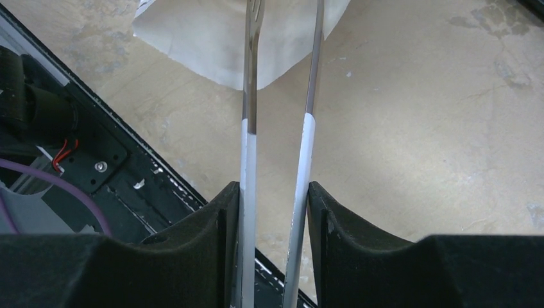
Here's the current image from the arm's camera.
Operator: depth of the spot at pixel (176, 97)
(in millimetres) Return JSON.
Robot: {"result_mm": 349}
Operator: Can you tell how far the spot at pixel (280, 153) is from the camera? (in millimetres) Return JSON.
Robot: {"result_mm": 335}
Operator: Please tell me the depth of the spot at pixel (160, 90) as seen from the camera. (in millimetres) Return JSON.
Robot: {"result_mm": 351}
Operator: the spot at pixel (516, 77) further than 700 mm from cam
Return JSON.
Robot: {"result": false}
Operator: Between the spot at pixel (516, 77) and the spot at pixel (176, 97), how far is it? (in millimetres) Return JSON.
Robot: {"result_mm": 413}
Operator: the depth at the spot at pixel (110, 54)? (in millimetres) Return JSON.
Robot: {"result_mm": 358}
